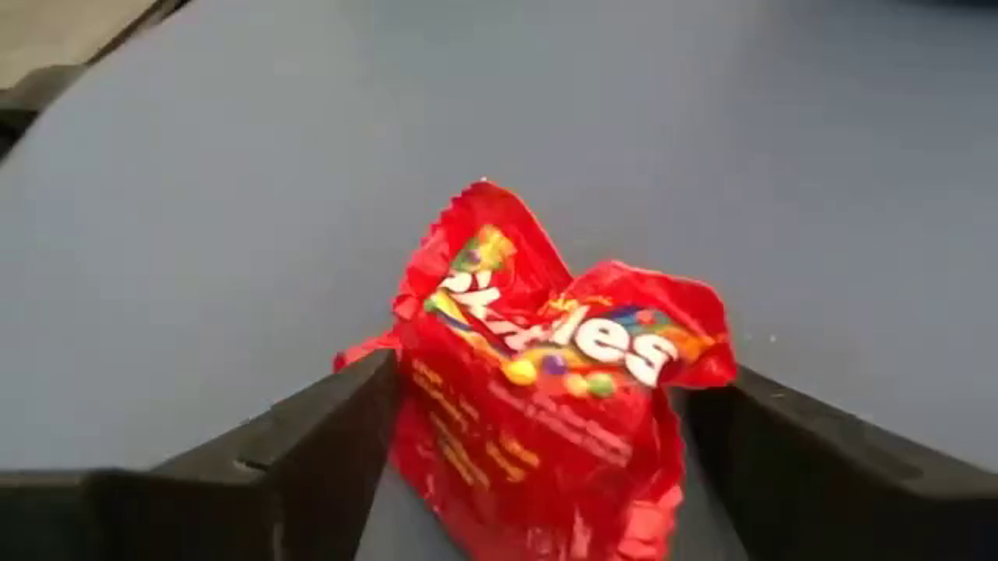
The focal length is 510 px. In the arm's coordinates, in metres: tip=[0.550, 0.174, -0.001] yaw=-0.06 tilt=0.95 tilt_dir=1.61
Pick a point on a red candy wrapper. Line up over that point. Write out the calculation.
Red candy wrapper: at (541, 352)
Where the gripper would land: (550, 368)
Offset right in the image ≈ -0.001 m
Offset up in the image ≈ -0.007 m (measured in the arm's xy plane; from this camera angle, the point appears above the landing spot)
Image right, in the arm's axes = (cos(yaw), sin(yaw)) = (cos(-0.06), sin(-0.06)) = (0.998, -0.060)
Image up, in the arm's axes = (-sin(yaw), cos(yaw)) = (0.060, 0.998)
Move = offset right * image right + offset up * image up = -0.001 * (0.998, -0.060) + (-0.007) * (0.060, 0.998) = (-0.001, -0.007) m
New position = tip + move = (0.550, 0.174) + (-0.001, -0.007) = (0.549, 0.167) m
Length of the move = sqrt((-0.001)^2 + (-0.007)^2) = 0.007 m
Lined up before moving (within 0.02 m)? 0.007 < 0.02, so yes
